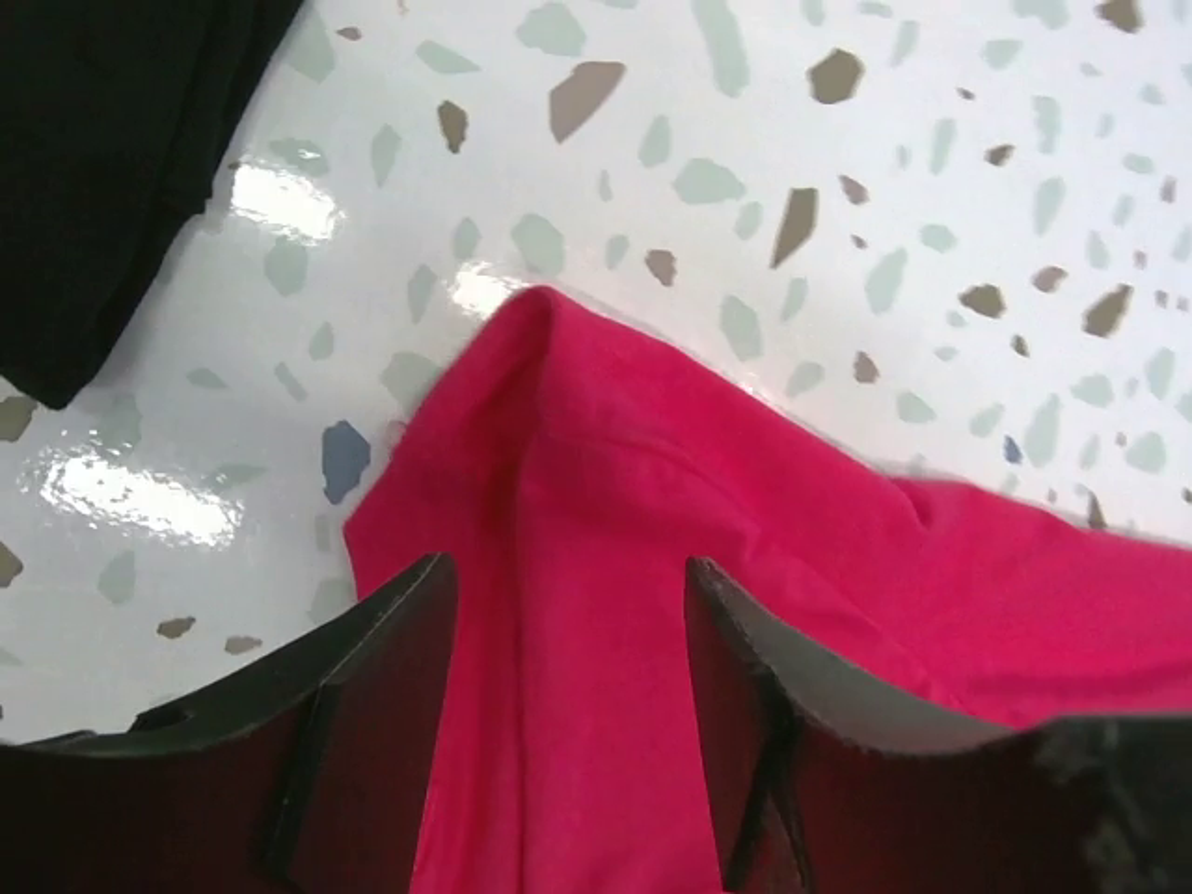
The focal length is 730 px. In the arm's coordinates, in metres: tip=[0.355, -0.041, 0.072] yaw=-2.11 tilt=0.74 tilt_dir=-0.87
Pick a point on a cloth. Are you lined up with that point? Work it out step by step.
Cloth: at (578, 457)
Going straight down, the gripper lands at: (521, 515)
Offset right in the picture ≈ 0.015 m
Offset up in the picture ≈ 0.016 m
Picture right, in the arm's axes = (cos(yaw), sin(yaw)) = (cos(-2.11), sin(-2.11)) = (-0.513, -0.858)
Picture up, in the arm's axes = (-sin(yaw), cos(yaw)) = (0.858, -0.513)
Move = offset right × picture right + offset up × picture up = 0.015 × (-0.513, -0.858) + 0.016 × (0.858, -0.513) = (0.006, -0.021) m
Goal = tip + move = (0.355, -0.041) + (0.006, -0.021) = (0.361, -0.062) m
Length of the move = √(0.006² + (-0.021)²) = 0.022 m
Lined up (within 0.02 m)? 0.022 ≥ 0.02, so no
